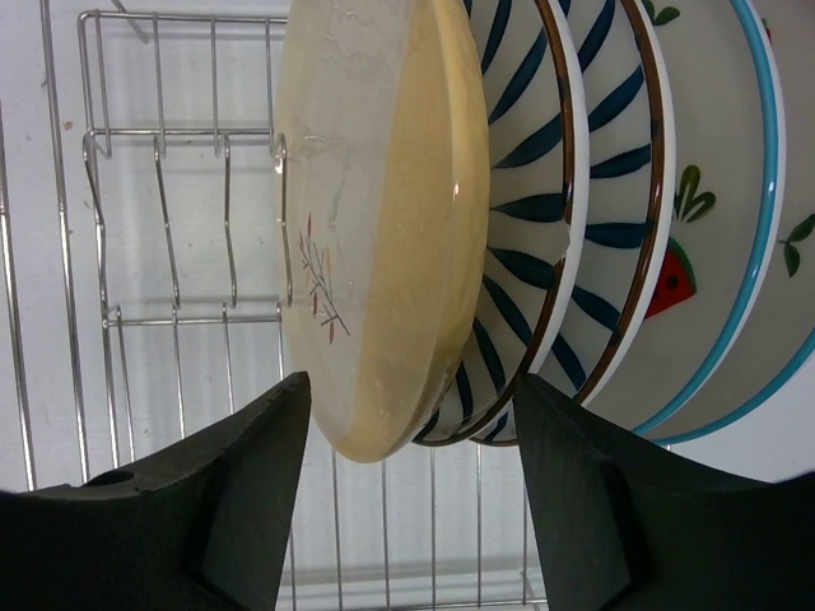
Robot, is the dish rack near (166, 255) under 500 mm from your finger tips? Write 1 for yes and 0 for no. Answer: 1
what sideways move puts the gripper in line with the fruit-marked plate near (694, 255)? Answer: Right 87 mm.
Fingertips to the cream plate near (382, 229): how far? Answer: 50 mm.
